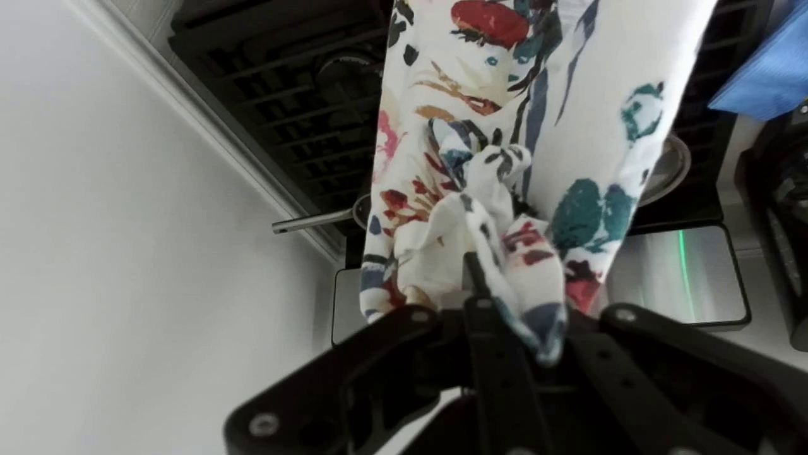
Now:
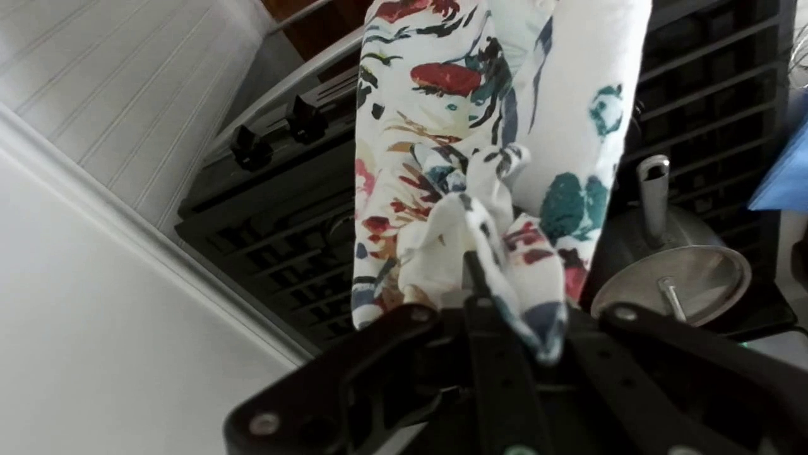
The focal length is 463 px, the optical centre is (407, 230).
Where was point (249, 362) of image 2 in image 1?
[232, 187]
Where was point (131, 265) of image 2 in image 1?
[124, 72]
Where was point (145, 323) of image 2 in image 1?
[138, 131]
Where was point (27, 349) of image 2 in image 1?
[31, 130]
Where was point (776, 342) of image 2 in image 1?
[699, 234]
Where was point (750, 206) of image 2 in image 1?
[709, 104]
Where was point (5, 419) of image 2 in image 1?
[17, 187]
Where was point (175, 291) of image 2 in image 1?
[166, 107]
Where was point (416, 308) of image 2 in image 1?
on the gripper
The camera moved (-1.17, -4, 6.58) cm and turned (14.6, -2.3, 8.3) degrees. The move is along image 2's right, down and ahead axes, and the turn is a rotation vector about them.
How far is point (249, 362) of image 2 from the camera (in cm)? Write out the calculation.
Match in image 1: (232, 187)
Lens distortion: small
With the camera's turn undone = (232, 187) rotated by (-14.6, 2.3, -8.3) degrees = (255, 330)
Disparity in y = 330 - 362 = -32 px
Pixels from centre = 330 - 230 = 100 px
Depth = (focal length × move down - pixels from centre × move ahead) / disparity = (463 × (-4) - 100 × 6.58) / (-32) = (-1852 - 658) / (-32) = -2510 / (-32) = 78.4 cm
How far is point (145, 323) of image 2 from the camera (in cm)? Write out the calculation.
Match in image 1: (138, 131)
Lens distortion: small
With the camera's turn undone = (138, 131) rotated by (-14.6, 2.3, -8.3) degrees = (162, 288)
Disparity in y = 288 - 323 = -35 px
Pixels from centre = 288 - 230 = 58 px
Depth = (focal length × move down - pixels from centre × move ahead) / disparity = (463 × (-4) - 58 × 6.58) / (-35) = (-1852 - 381.64) / (-35) = -2233.64 / (-35) = 63.8 cm
